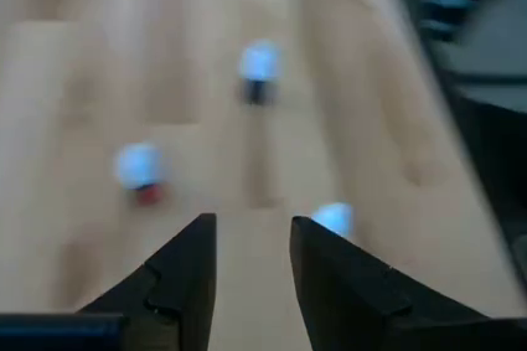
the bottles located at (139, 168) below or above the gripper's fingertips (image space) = above
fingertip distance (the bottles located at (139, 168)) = 135 millimetres
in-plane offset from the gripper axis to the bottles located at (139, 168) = left: 59 millimetres / down: 24 millimetres
